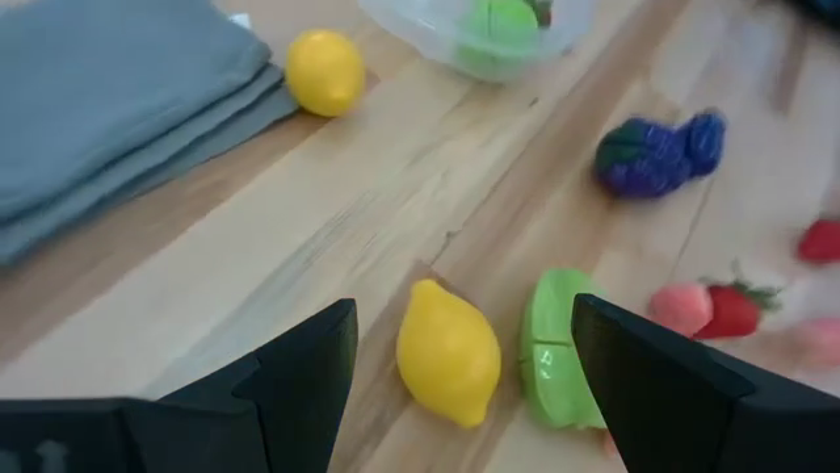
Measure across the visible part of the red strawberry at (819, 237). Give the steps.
Physical size ~ 3.1 cm
Edges: (819, 220), (819, 263)
Size in the image = 263 - 220 = 43 px
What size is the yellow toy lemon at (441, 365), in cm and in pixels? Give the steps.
Physical size ~ 4.5 cm
Edges: (423, 403), (472, 304)
Size in the image = sqrt((472 - 423)**2 + (403 - 304)**2) = 110 px
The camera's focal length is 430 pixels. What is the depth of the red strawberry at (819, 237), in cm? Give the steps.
Depth = focal length * physical size / size in the image = 430 * 3.1 / 43 = 31.0 cm
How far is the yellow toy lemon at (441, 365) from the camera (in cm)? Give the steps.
Depth = focal length * physical size / size in the image = 430 * 4.5 / 110 = 17.6 cm
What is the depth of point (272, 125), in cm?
23.9
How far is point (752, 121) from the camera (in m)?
0.367
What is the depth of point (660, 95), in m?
0.345
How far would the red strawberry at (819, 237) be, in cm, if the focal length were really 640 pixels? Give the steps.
Depth = focal length * physical size / size in the image = 640 * 3.1 / 43 = 46.1 cm
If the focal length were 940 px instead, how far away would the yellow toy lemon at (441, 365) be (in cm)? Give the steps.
Depth = focal length * physical size / size in the image = 940 * 4.5 / 110 = 38.5 cm
